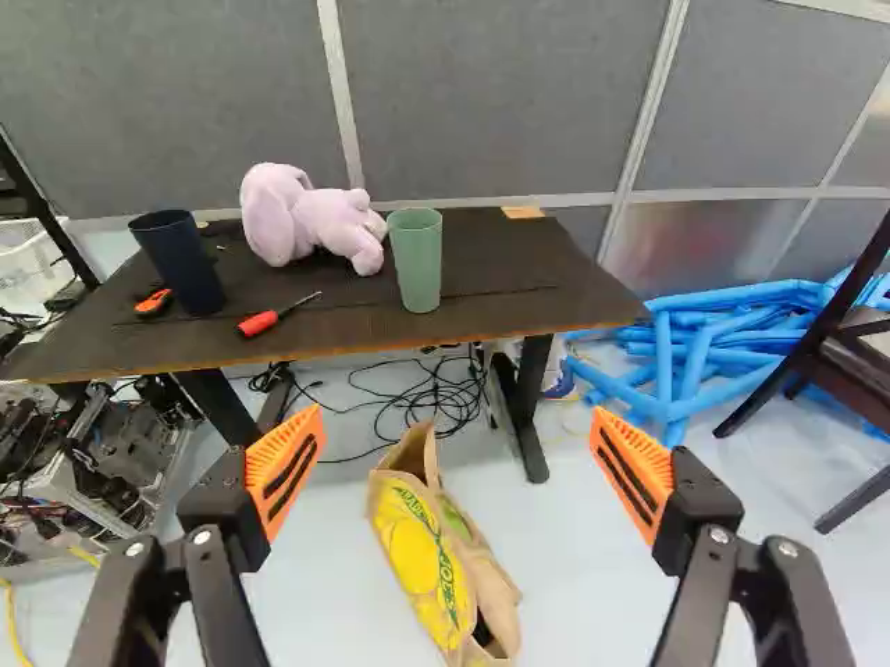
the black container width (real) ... 8 cm
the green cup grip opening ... 7 cm
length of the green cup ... 17 cm
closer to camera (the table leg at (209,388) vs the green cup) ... The green cup
